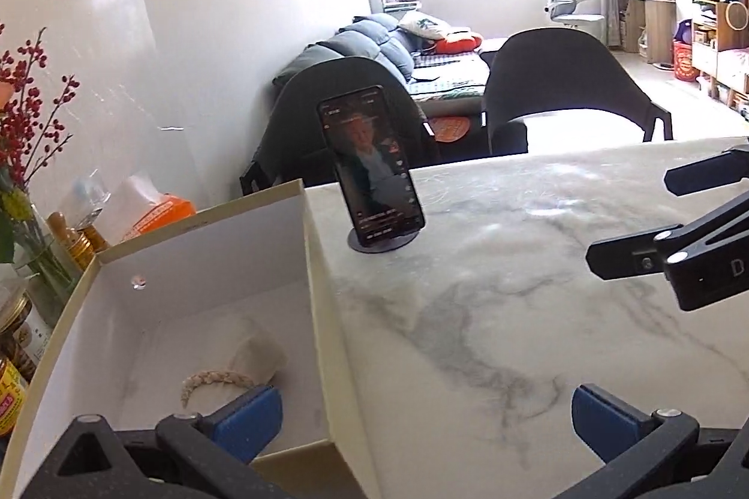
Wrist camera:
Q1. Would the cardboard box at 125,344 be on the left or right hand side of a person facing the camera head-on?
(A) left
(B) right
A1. (B) right

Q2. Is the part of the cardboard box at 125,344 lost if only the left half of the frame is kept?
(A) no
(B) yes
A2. (A) no

